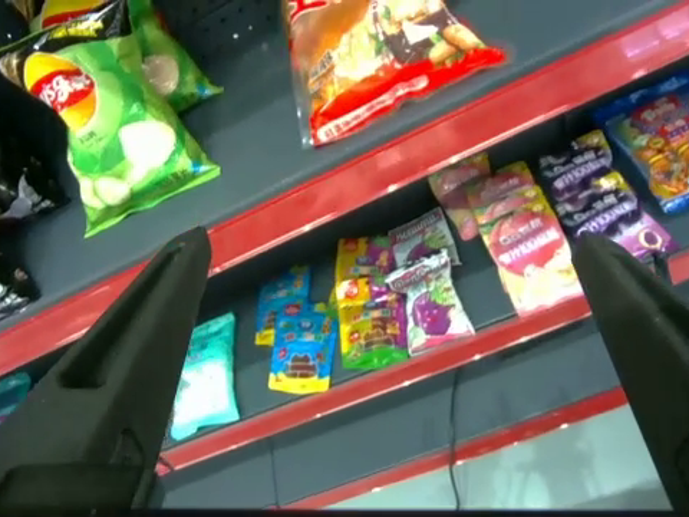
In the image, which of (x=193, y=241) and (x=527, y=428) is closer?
(x=193, y=241)

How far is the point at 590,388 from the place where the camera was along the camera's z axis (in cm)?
95.6

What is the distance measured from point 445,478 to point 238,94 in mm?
880

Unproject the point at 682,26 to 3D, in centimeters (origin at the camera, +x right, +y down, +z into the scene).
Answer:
(25.9, -17.8, 35.9)

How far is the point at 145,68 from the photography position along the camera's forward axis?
0.541 m

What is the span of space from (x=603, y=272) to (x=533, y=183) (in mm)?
734

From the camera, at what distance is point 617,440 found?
0.960 metres

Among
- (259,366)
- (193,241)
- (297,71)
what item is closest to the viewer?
(193,241)

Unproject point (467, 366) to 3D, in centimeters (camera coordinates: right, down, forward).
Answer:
(27.9, 24.8, 107.0)

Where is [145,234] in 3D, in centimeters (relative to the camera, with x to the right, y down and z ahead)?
(-20.1, -2.3, 48.7)

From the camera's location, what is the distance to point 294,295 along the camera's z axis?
34.82 inches

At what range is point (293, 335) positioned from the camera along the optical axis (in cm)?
82.3

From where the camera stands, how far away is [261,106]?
52.1 centimetres

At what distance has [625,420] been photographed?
3.171 feet

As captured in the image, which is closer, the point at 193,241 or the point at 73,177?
the point at 193,241

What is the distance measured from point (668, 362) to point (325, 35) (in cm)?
40.8

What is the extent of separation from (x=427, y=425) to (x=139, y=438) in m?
1.044

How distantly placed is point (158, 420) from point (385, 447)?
1.054m

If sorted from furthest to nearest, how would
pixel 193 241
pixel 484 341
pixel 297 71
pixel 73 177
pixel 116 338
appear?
pixel 484 341 > pixel 73 177 > pixel 297 71 > pixel 193 241 > pixel 116 338

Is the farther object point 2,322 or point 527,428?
point 527,428

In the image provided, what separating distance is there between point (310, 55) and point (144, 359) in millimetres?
399

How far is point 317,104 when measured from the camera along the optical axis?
1.413 feet

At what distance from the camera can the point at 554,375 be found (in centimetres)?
99.3
